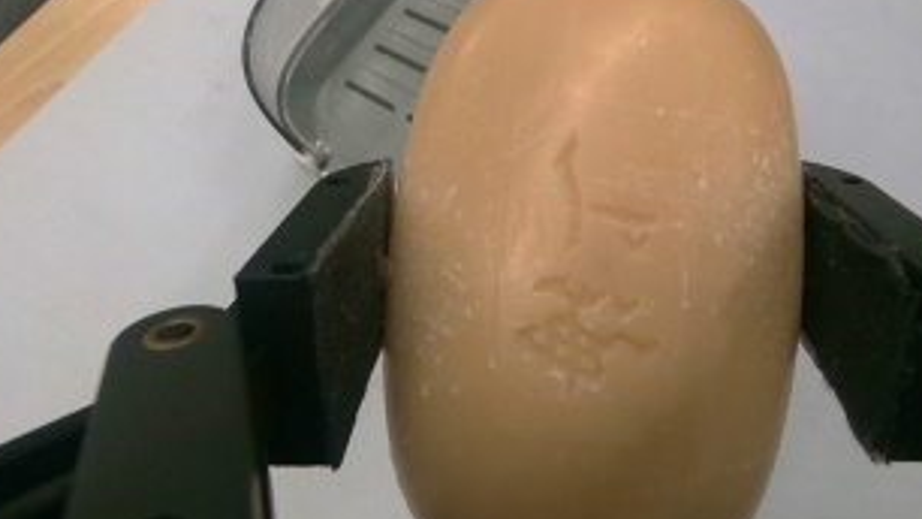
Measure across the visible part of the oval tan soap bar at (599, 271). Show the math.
Physical size ≈ 5.7 cm
Edge pixels: (393, 263), (799, 279)
Apparent size = √((799 − 393)² + (279 − 263)²) = 406 px
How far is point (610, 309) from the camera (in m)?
0.080
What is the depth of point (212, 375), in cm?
6.7
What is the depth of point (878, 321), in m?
0.081
